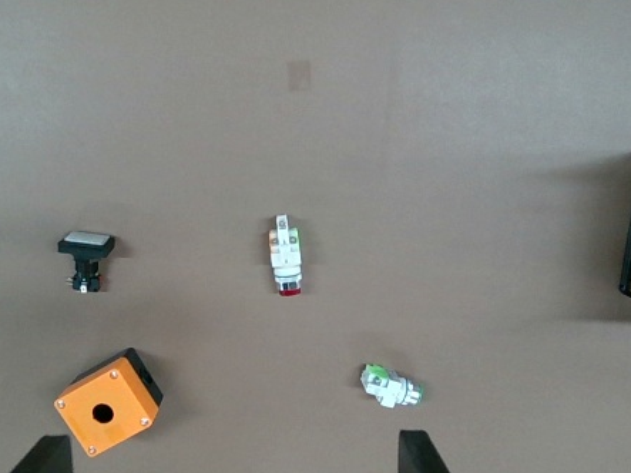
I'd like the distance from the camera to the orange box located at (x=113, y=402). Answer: 55.5 cm
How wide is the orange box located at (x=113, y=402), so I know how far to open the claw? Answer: 9.2 cm
